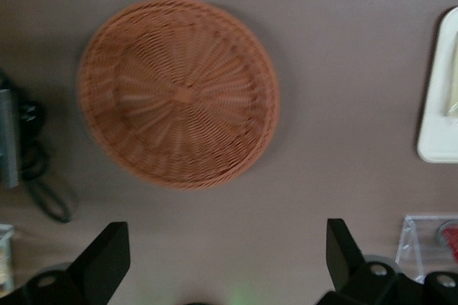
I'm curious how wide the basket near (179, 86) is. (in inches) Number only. 11.6
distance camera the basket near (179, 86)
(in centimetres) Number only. 53.6
